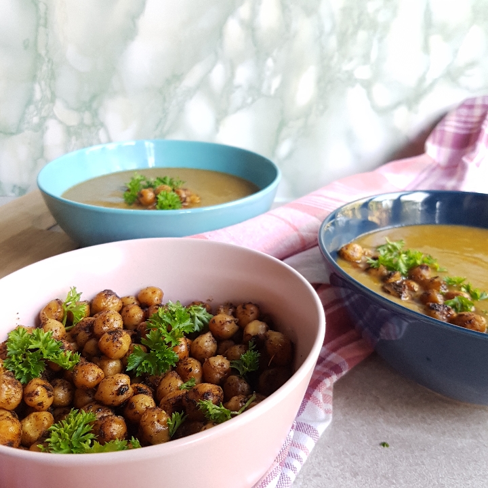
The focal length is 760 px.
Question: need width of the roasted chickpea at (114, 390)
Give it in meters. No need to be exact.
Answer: The roasted chickpea at (114, 390): about 0.01 m.

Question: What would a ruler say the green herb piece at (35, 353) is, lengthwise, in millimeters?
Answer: About 28 mm, I think.

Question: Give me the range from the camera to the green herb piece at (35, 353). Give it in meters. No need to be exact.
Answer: 0.29 m, roughly.

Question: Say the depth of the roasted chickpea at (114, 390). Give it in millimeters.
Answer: Close to 280 mm.

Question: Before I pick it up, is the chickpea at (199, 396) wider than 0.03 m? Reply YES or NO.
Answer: NO.

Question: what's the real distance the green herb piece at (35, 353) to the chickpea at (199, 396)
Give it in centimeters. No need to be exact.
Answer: Roughly 7 cm in a straight line.

